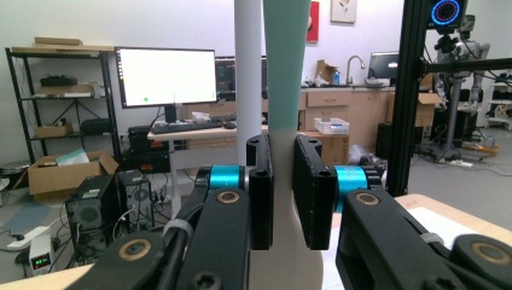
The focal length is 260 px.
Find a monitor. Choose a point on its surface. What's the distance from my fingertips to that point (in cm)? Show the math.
Where the fingertips would meet: pixel (278, 162), depth ≈ 11.4 cm
Monitor: pixel (166, 75), depth ≈ 167.6 cm
Forward = object depth - fingertip depth = 167.6 - 11.4 = 156.2 cm
Right of the fingertips ≈ -58.6 cm
Down from the fingertips ≈ -45.1 cm
Straight-line distance = sqrt(forward^2 + right^2 + down^2) = sqrt(156.2^2 + (-58.6)^2 + (-45.1)^2) = 172.8 cm
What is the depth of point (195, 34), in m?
2.844
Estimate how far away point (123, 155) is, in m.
2.736
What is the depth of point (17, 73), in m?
2.487
